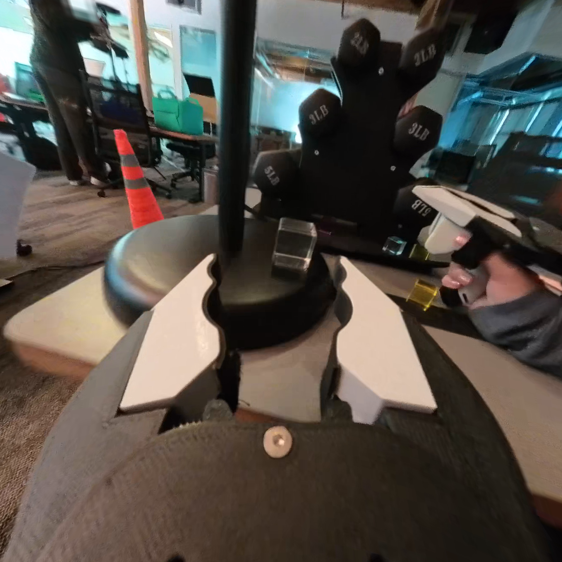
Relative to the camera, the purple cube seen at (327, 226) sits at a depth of 47cm.
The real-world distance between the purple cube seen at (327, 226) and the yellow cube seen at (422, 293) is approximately 24cm.
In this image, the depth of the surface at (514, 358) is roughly 24cm.
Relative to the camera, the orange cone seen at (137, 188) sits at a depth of 137cm.
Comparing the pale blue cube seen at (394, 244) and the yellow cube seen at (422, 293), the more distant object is the pale blue cube.
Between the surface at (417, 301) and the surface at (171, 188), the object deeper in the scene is the surface at (171, 188).
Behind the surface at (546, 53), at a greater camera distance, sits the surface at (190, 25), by 150cm.
